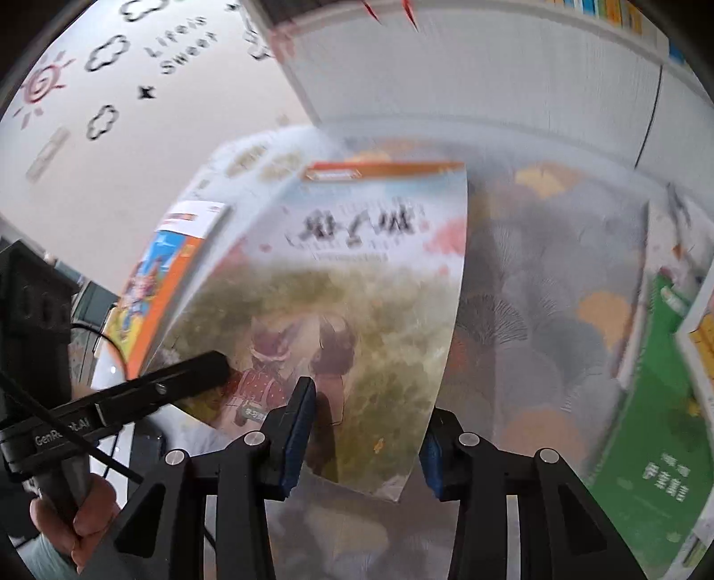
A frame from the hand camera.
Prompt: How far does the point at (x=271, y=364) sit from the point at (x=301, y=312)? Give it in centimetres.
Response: ~3.2 centimetres.

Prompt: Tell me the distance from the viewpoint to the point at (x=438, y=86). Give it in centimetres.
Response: ~24.5 centimetres.

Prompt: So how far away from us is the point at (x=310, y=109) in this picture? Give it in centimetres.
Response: ~35.4 centimetres.

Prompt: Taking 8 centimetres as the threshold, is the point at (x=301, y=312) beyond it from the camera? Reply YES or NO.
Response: YES.

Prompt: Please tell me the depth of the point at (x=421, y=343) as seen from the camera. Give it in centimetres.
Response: ~12.4 centimetres.

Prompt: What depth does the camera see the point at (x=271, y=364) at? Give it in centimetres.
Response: ~13.4 centimetres.

